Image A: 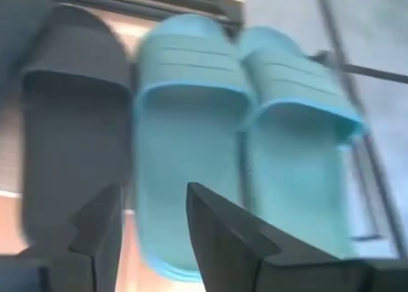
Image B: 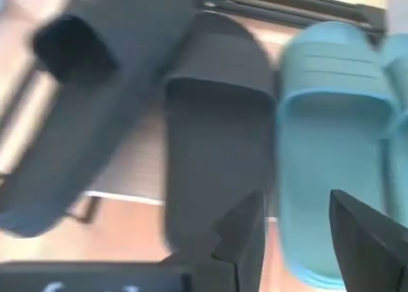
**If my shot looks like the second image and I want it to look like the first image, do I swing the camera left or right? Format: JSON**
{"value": "right"}

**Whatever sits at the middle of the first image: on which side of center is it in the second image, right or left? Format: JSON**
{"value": "right"}

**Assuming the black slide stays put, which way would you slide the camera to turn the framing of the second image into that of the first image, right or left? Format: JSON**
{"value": "right"}

